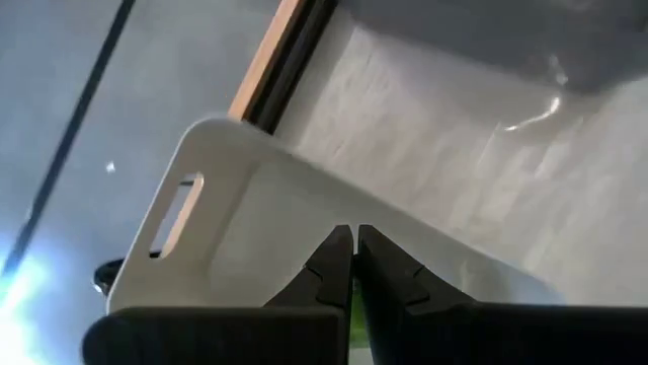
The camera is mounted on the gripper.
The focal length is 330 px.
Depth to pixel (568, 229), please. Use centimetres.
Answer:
19.1 cm
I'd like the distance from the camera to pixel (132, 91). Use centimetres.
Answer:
103.2 cm
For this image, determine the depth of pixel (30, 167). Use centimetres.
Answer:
116.9 cm
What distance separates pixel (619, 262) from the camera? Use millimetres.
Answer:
184 mm
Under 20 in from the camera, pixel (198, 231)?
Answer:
yes
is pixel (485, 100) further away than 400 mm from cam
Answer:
no
